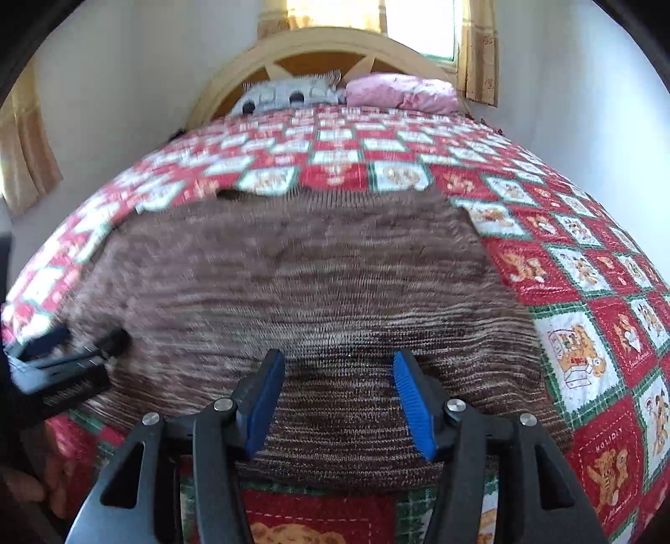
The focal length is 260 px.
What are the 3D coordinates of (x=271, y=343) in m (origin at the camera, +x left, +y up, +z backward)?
(0.035, -0.030, -0.133)

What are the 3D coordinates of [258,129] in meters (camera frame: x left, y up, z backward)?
(0.244, 0.488, -0.656)

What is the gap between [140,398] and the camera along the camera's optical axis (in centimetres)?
11.1

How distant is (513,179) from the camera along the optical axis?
0.35 metres

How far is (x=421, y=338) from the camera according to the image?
0.12 metres

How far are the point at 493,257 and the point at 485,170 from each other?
289 millimetres

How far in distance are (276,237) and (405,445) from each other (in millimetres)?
167

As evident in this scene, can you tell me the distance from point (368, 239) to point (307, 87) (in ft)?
4.25

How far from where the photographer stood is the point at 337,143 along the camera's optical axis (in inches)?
17.93

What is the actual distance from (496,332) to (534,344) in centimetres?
2.4

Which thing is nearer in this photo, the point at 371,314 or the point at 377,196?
the point at 371,314

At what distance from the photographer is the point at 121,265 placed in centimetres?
18.9

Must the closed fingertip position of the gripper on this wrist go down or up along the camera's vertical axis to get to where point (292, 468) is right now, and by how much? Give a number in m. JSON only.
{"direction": "down", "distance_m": 0.040}

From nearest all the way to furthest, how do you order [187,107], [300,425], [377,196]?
1. [300,425]
2. [377,196]
3. [187,107]

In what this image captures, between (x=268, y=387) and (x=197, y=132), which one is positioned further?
(x=197, y=132)

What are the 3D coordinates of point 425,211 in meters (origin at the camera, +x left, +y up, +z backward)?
(-0.077, 0.067, -0.211)

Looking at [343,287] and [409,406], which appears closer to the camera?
[409,406]

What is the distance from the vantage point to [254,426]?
2.60 inches

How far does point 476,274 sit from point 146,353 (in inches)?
9.01

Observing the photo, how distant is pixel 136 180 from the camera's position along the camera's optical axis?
0.46m

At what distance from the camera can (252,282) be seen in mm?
163

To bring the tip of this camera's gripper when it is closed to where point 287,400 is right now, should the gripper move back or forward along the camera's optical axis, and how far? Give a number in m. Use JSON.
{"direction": "back", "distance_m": 0.019}

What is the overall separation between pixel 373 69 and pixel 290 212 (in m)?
1.51

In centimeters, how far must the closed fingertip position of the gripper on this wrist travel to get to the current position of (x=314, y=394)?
2.5

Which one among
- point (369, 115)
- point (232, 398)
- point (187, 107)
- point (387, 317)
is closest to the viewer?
point (232, 398)

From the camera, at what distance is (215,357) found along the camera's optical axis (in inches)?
5.17

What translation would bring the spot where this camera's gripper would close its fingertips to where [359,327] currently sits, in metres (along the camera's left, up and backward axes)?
(-0.010, 0.016, -0.005)
